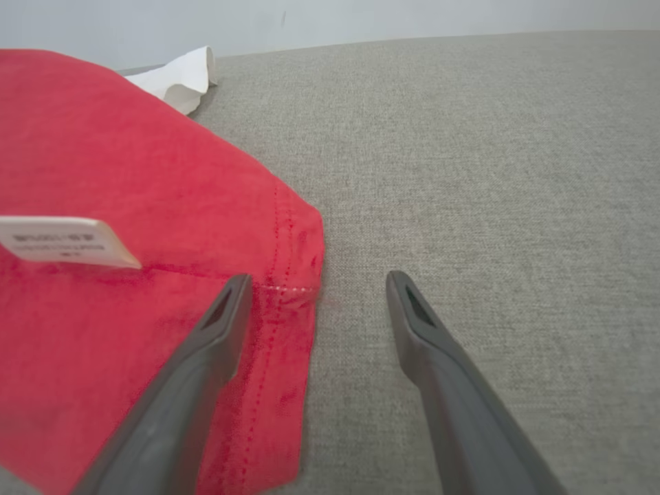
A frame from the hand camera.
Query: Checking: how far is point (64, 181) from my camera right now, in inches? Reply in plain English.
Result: In camera coordinates, point (64, 181) has a depth of 4.8in.
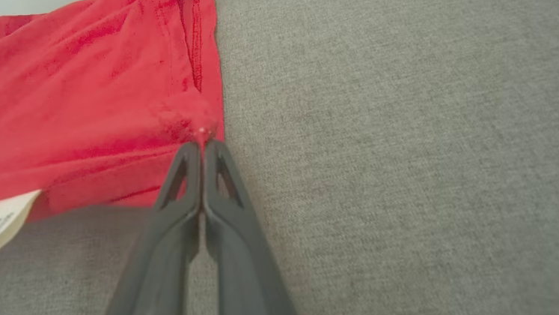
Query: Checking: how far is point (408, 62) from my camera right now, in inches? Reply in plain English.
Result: In camera coordinates, point (408, 62) has a depth of 7.4in.
